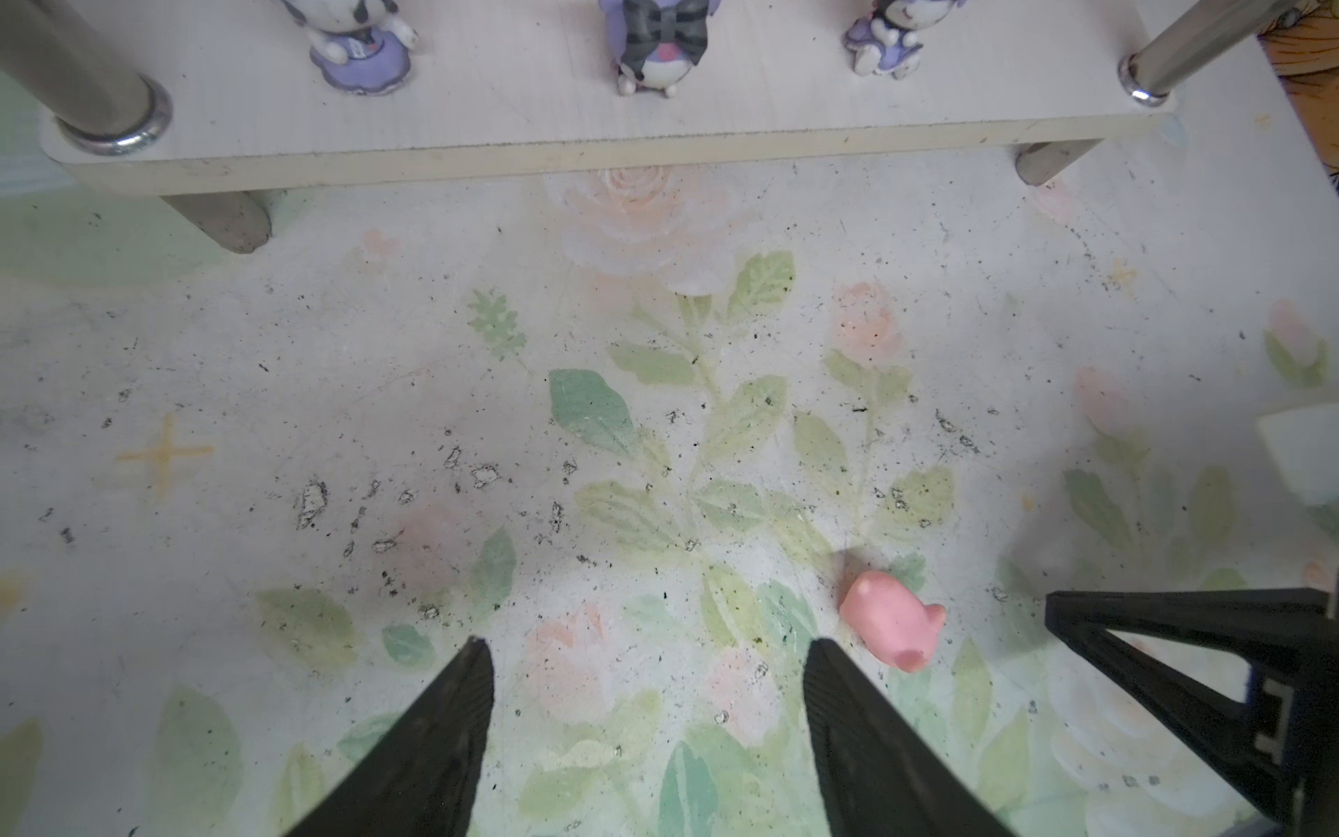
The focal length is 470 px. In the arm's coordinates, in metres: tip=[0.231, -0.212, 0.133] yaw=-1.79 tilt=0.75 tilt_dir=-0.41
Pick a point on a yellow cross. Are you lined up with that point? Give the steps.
Yellow cross: pixel (155, 455)
Going straight down, the gripper lands at: (599, 602)
Error right in the image: about -0.182 m
Error up in the image: about 0.057 m
Image right, in the arm's axes = (cos(yaw), sin(yaw)) = (cos(-1.79), sin(-1.79)) = (-0.217, -0.976)
Image up, in the arm's axes = (-sin(yaw), cos(yaw)) = (0.976, -0.217)
Move = error right * image right + error up * image up = -0.182 * (-0.217, -0.976) + 0.057 * (0.976, -0.217) = (0.095, 0.165) m
Target = tip + move = (0.231, -0.212) + (0.095, 0.165) = (0.326, -0.047) m
Length of the move = sqrt(0.095^2 + 0.165^2) = 0.190 m
Lined up (within 0.02 m)? 0.190 >= 0.02, so no
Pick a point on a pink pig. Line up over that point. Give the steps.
Pink pig: pixel (895, 623)
Going straight down, the gripper lands at: (599, 602)
Error right in the image: about 0.131 m
Error up in the image: about -0.009 m
Image right, in the arm's axes = (cos(yaw), sin(yaw)) = (cos(-1.79), sin(-1.79)) = (-0.217, -0.976)
Image up, in the arm's axes = (-sin(yaw), cos(yaw)) = (0.976, -0.217)
Move = error right * image right + error up * image up = 0.131 * (-0.217, -0.976) + (-0.009) * (0.976, -0.217) = (-0.037, -0.126) m
Target = tip + move = (0.231, -0.212) + (-0.037, -0.126) = (0.194, -0.338) m
Length of the move = sqrt((-0.037)^2 + (-0.126)^2) = 0.131 m
Lined up before the move (within 0.02 m)? 0.131 >= 0.02, so no
